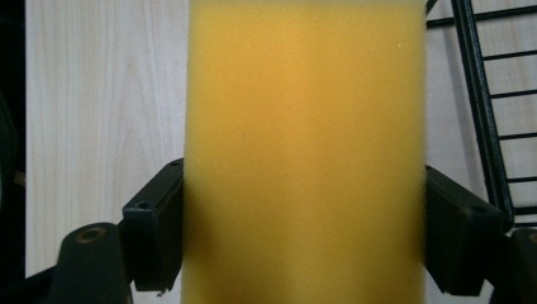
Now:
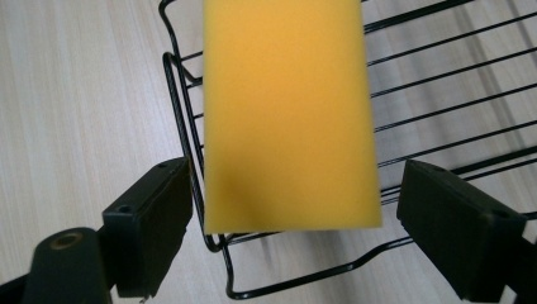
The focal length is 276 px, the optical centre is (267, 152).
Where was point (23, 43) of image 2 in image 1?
out of view
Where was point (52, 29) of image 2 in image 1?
out of view
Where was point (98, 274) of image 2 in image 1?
on the gripper
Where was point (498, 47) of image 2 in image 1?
out of view
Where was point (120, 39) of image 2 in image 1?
out of view
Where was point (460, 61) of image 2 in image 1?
out of view
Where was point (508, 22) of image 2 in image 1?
out of view
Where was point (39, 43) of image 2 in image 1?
out of view
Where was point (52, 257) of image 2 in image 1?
on the gripper
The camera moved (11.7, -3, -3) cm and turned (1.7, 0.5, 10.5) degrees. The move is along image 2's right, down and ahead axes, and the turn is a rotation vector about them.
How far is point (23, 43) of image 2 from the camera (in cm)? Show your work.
Same point in image 1: out of view, so can't triangulate
Depth ≈ 20.6 cm
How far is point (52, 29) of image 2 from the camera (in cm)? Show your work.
Same point in image 1: out of view, so can't triangulate
Depth ≈ 20.5 cm
